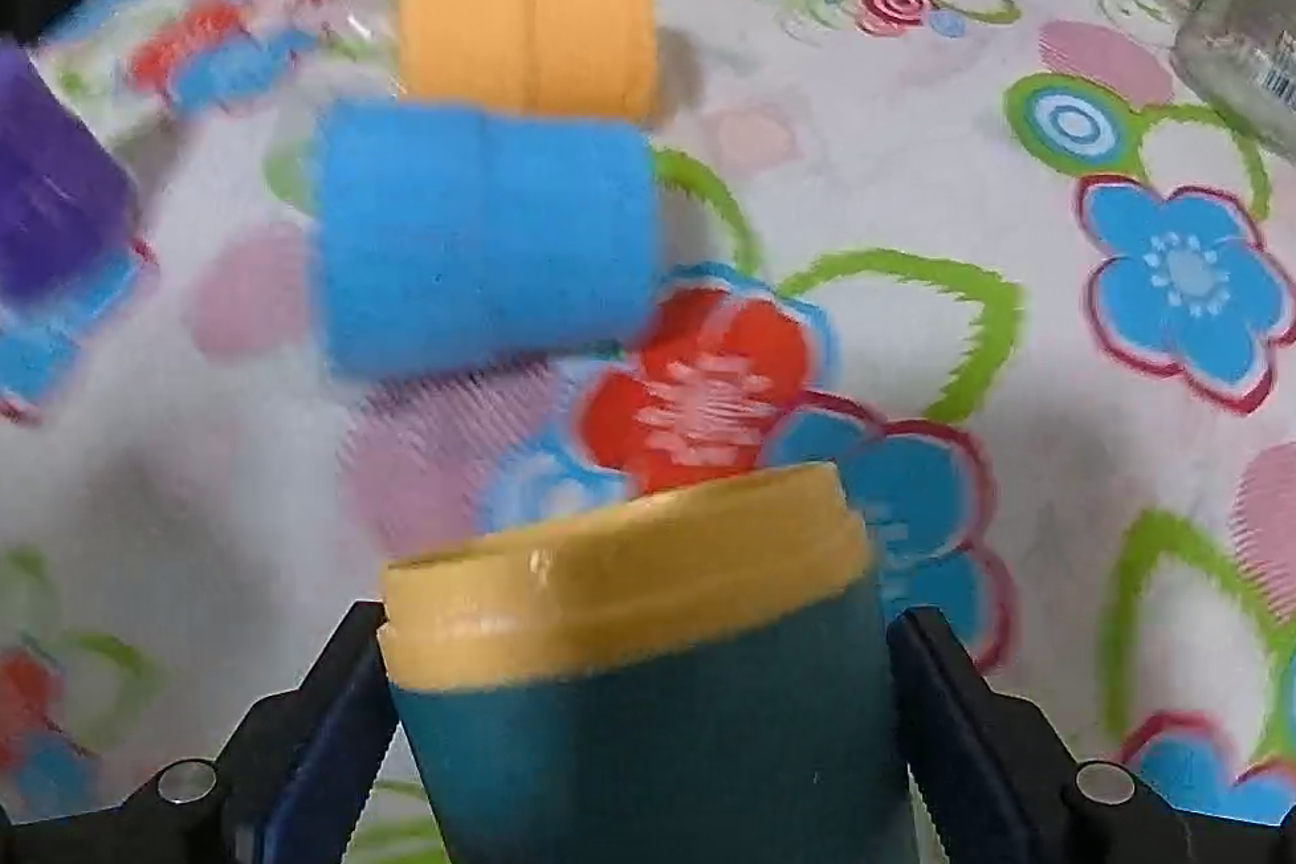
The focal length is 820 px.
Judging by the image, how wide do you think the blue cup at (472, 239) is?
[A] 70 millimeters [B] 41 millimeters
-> [A] 70 millimeters
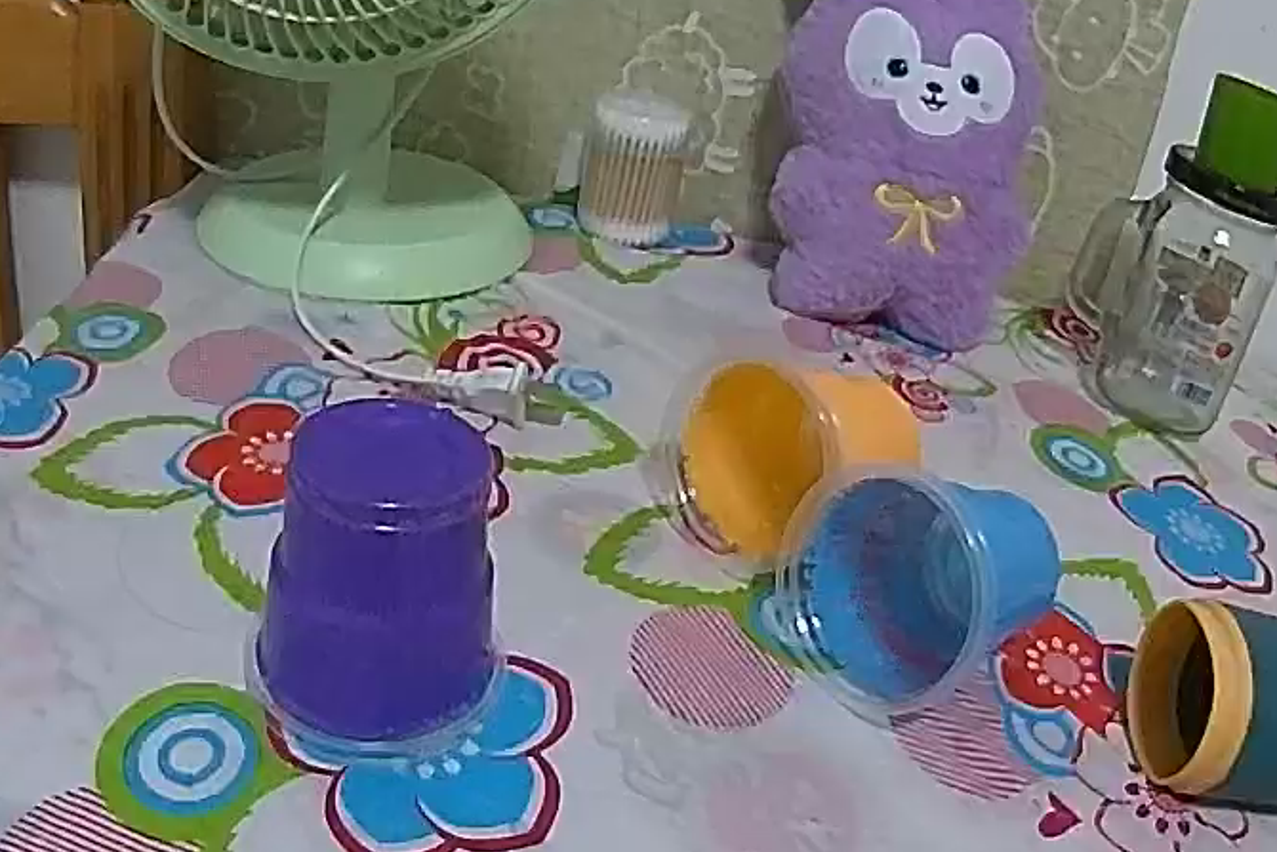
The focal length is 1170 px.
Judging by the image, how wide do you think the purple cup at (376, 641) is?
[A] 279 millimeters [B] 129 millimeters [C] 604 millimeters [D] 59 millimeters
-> [D] 59 millimeters
